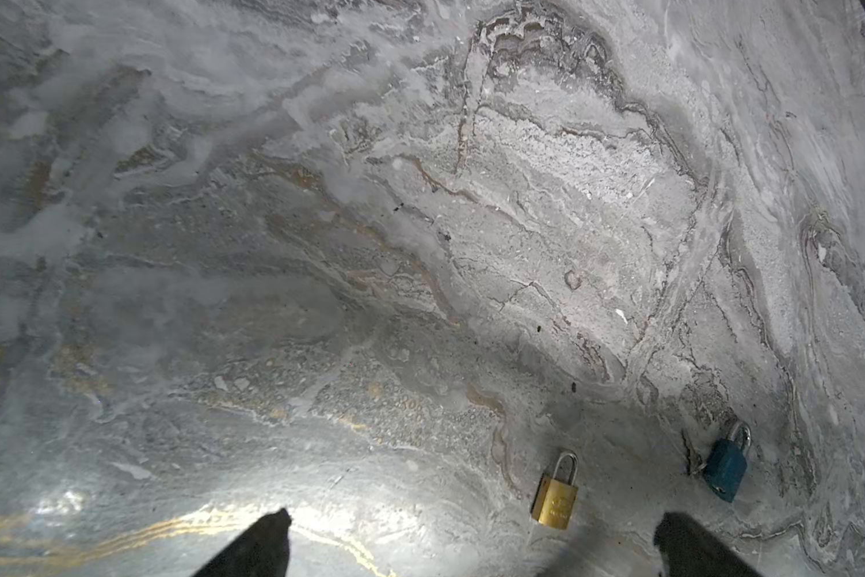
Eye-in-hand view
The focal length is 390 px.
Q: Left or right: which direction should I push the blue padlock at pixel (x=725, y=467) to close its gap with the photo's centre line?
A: left
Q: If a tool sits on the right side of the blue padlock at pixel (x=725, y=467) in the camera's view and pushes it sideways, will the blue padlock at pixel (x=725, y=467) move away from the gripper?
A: no
